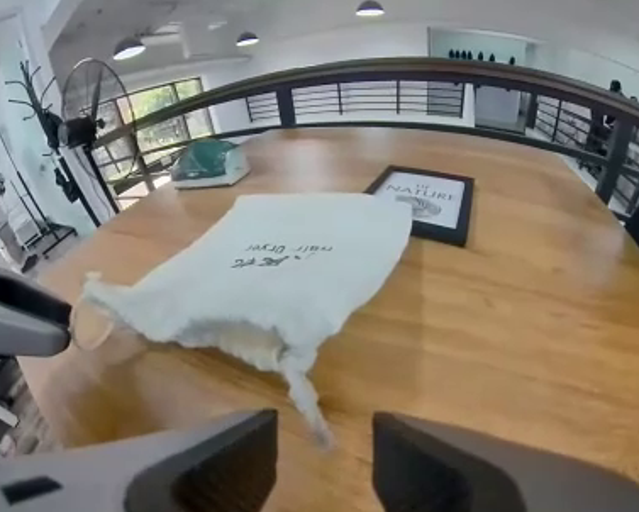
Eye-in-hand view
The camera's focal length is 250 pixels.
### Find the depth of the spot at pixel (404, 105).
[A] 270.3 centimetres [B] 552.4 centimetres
B

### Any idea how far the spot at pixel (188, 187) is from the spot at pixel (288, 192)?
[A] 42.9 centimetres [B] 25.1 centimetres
B

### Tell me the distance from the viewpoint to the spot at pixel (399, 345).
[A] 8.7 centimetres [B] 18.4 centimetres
B

